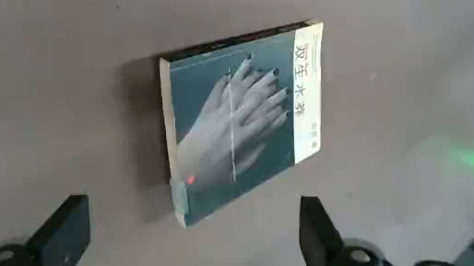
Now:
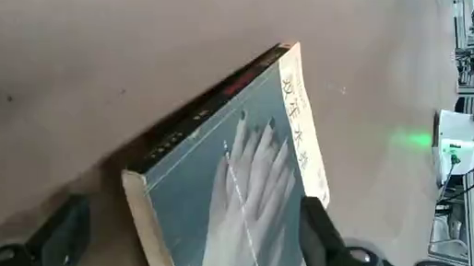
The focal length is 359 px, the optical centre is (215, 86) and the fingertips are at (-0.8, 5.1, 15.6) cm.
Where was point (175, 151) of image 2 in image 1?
[192, 58]
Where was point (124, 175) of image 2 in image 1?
[161, 61]
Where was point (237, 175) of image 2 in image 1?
[234, 92]
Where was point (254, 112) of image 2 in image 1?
[261, 59]
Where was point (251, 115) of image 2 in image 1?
[257, 59]
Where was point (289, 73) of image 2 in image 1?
[304, 43]
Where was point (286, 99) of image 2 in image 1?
[296, 61]
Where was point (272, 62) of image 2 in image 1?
[290, 30]
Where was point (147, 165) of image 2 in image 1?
[172, 59]
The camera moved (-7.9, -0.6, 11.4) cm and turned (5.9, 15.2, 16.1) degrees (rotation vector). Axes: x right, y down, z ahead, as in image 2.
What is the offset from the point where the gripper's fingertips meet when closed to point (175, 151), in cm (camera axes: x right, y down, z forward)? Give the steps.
Match in image 1: (192, 58)
Lens distortion: small
With the camera's turn undone = (192, 58) rotated by (-5.9, -15.2, -16.1) degrees = (92, 116)
Disparity in x = 92 - 175 = -83 px
Pixels from centre = 92 - 215 = -123 px
Depth = (focal length * move right - pixels from centre * move ahead) / disparity = (359 * (-7.9) - (-123) * 11.4) / (-83) = (-2836.1 - (-1402.2)) / (-83) = -1433.9 / (-83) = 17.3 cm
Right of the camera = (x - centre x) * depth / focal length = (175 - 215) * 17.3 / 359 = -1.9 cm
Down from the camera = (y - centre y) * depth / focal length = (151 - 86) * 17.3 / 359 = 3.1 cm
Offset = (right, down, depth) - fingertips = (-1.9, 3.1, 17.3) - (-0.8, 5.1, 15.6) = (-1.1, -2.0, 1.7) cm
Would closing now pinch that exact spot? no
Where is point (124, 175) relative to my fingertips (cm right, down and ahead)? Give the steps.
Match in image 1: (161, 61)
Lens distortion: small
With the camera's turn undone = (161, 61) rotated by (-5.9, -15.2, -16.1) degrees = (58, 129)
Disparity in x = 58 - 124 = -66 px
Pixels from centre = 58 - 215 = -157 px
Depth = (focal length * move right - pixels from centre * move ahead) / disparity = (359 * (-7.9) - (-157) * 11.4) / (-66) = (-2836.1 - (-1789.8)) / (-66) = -1046.3 / (-66) = 15.9 cm
Right of the camera = (x - centre x) * depth / focal length = (124 - 215) * 15.9 / 359 = -4.0 cm
Down from the camera = (y - centre y) * depth / focal length = (175 - 86) * 15.9 / 359 = 3.9 cm
Offset = (right, down, depth) - fingertips = (-4.0, 3.9, 15.9) - (-0.8, 5.1, 15.6) = (-3.2, -1.2, 0.3) cm
Would closing now pinch that exact spot? maybe
